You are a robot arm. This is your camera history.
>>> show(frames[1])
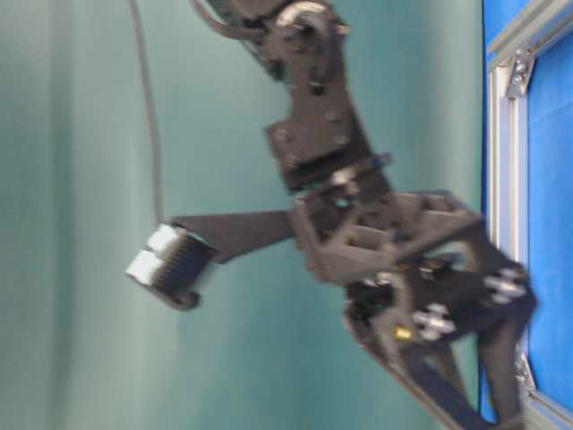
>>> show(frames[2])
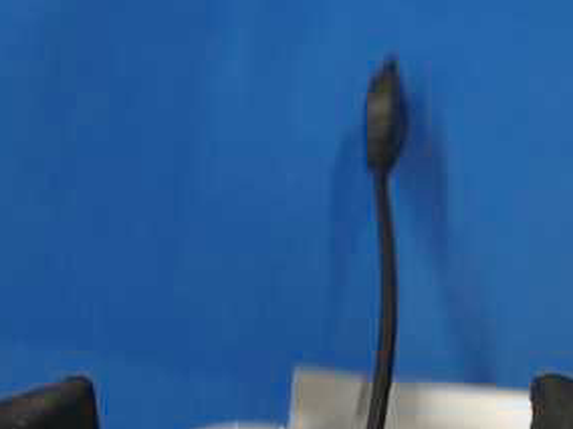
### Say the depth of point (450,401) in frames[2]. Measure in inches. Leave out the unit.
10.2

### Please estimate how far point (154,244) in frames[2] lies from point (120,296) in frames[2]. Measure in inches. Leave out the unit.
0.7

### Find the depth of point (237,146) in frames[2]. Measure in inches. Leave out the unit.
13.2

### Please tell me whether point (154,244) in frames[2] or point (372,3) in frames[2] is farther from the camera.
point (372,3) in frames[2]

